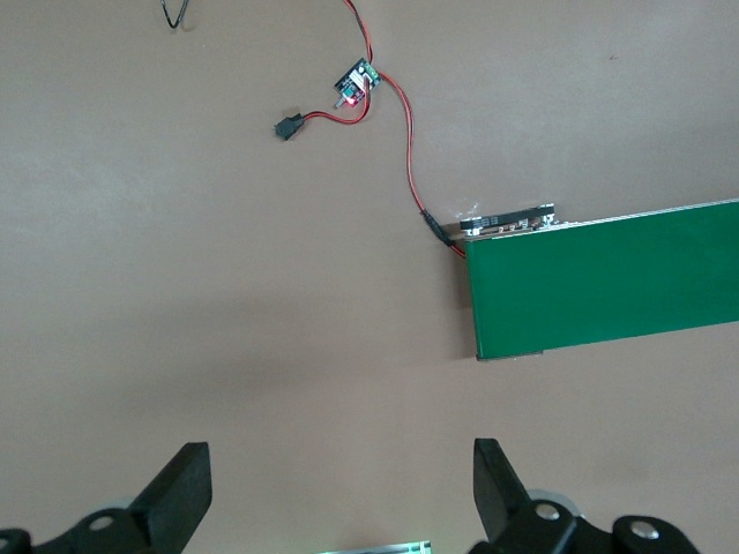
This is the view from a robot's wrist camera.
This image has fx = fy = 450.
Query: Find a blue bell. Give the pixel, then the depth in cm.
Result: No blue bell visible.
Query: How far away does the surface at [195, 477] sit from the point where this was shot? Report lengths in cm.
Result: 13.7 cm.
